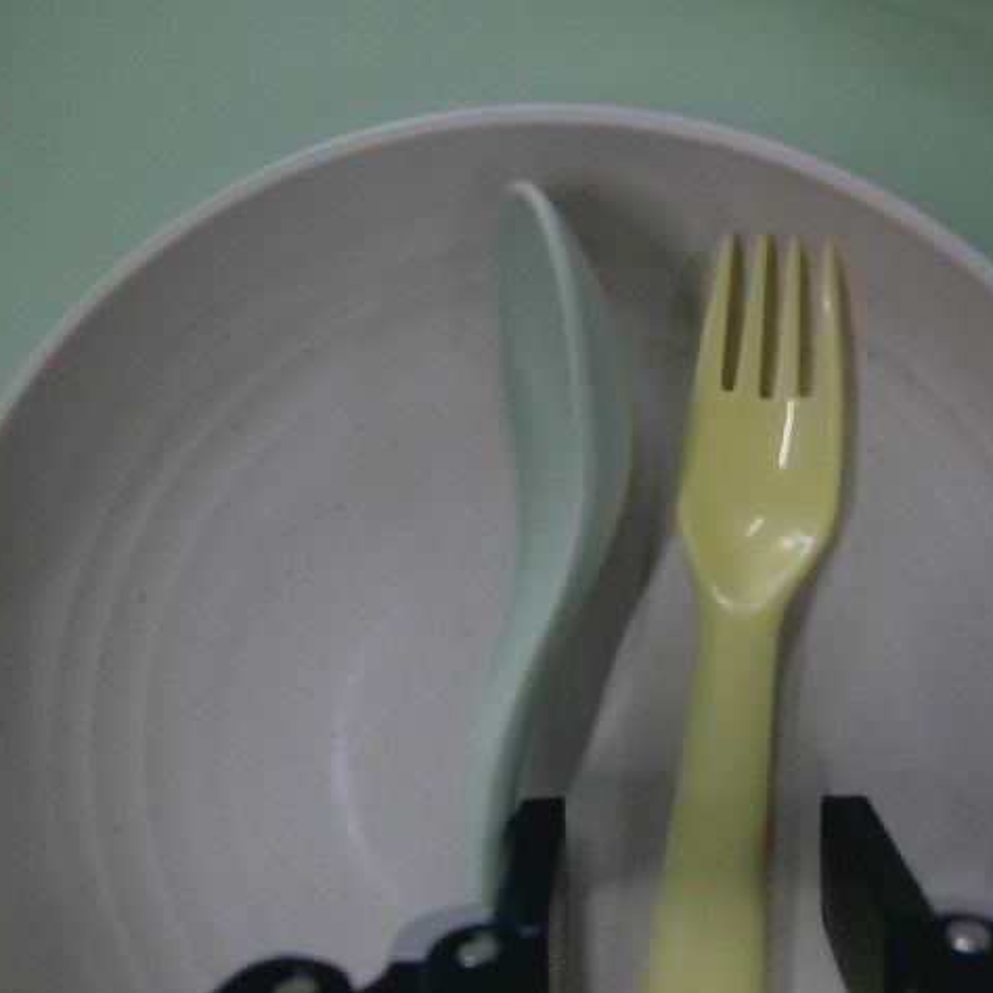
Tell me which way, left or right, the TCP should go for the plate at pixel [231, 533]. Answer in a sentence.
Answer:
With respect to the fingers, the plate at pixel [231, 533] is located on the left.
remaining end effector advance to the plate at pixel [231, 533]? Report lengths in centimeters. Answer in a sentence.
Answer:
In the pointing direction, the distance still to close between the jaws and the plate at pixel [231, 533] is 1.0 centimeters.
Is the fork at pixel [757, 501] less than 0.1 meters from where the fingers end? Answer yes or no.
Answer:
yes
